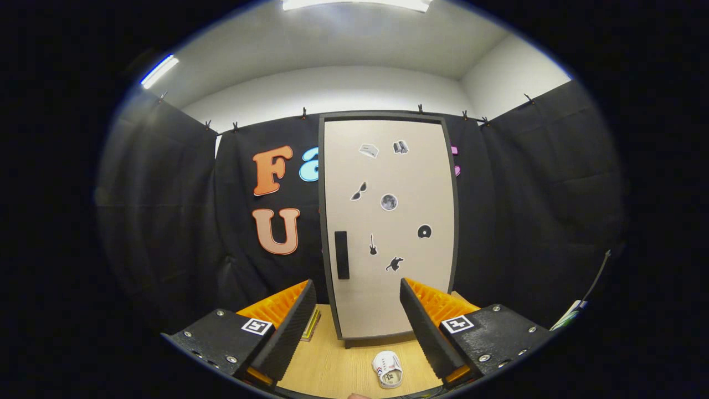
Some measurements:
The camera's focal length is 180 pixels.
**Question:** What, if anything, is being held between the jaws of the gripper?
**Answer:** Nothing

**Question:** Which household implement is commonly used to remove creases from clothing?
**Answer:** An iron

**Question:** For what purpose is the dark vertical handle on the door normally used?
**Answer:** Opening and closing the door

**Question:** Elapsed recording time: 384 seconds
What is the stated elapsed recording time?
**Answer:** 384 seconds

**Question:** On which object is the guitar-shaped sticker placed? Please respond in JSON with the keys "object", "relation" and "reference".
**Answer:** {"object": "guitar-shaped sticker", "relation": "on", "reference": "cabinet door"}

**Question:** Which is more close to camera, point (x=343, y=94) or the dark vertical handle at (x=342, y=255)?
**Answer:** The dark vertical handle at (x=342, y=255) is the nearer one.

